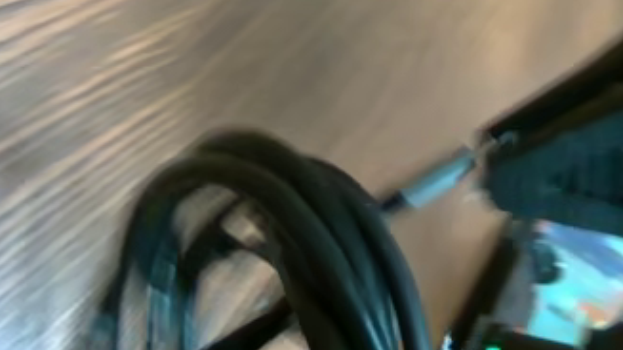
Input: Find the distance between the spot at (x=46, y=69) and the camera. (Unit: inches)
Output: ~8 in
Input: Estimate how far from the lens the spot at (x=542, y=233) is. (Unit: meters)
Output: ~0.55 m
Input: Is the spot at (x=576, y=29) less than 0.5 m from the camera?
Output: Nope
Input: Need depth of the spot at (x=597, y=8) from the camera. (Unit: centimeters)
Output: ~69 cm
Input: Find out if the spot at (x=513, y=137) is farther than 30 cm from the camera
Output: Nope
